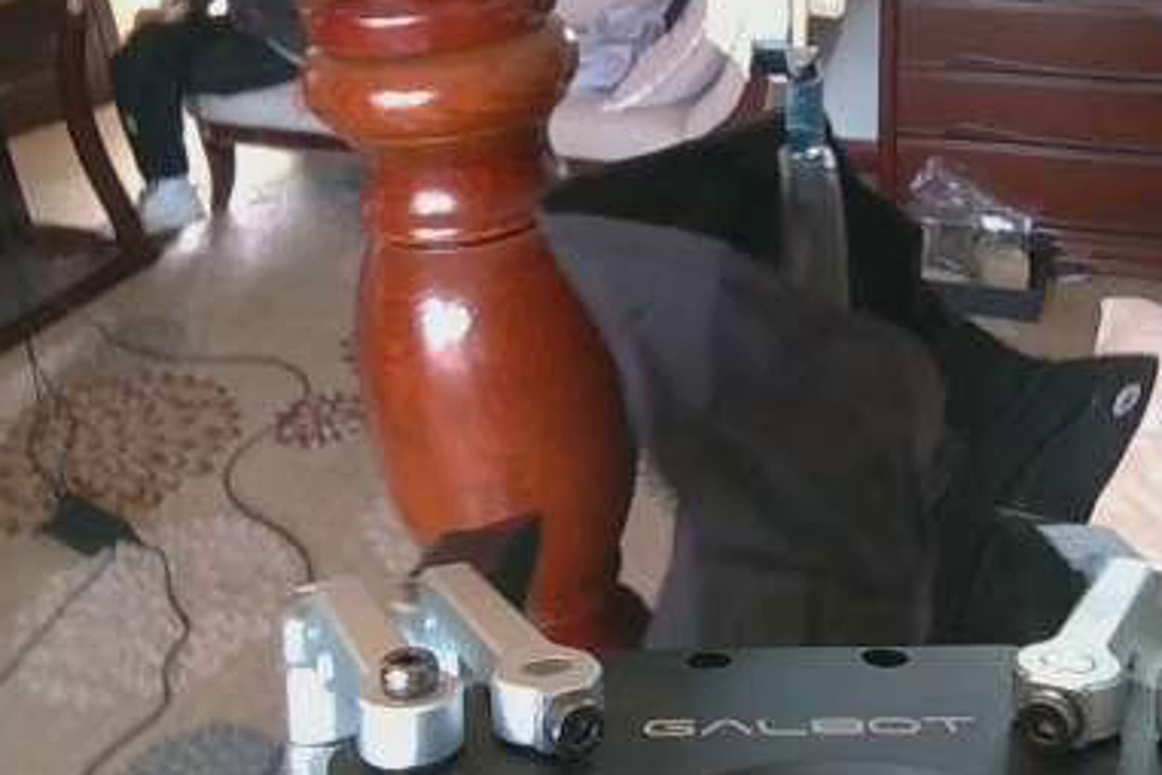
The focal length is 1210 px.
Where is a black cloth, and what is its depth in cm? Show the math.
Position in the image: (190, 56)
Edge pixels: (125, 134), (241, 30)
Size in the image = √((241 - 125)² + (134 - 30)²) = 156 px
True size ≈ 42.6 cm
Distance from the camera = focal length · true size / size in the image = 1210 · 42.6 / 156 = 330.4 cm
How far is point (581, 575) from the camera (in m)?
0.375
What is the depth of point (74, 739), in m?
1.787
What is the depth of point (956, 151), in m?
3.015
